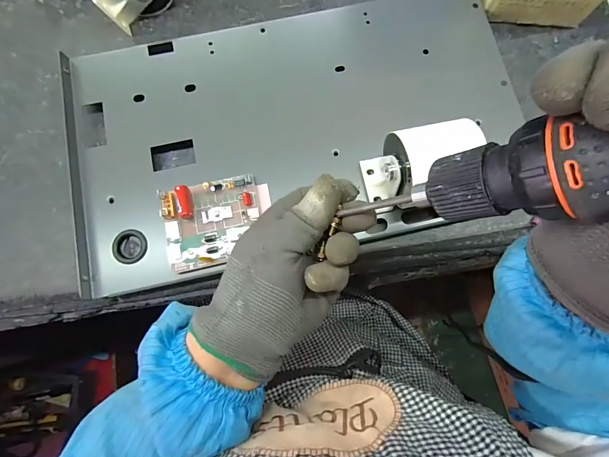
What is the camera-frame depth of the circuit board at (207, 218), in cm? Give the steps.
Edge pixels: (160, 216), (270, 197)
Actual span parallel to the image plane ~ 9.6 cm
Apparent span = sqrt((270 - 160)**2 + (216 - 197)**2) = 112 px
Focal length ~ 340 px
Distance = focal length * actual span / apparent span = 340 * 9.6 / 112 = 29.1 cm
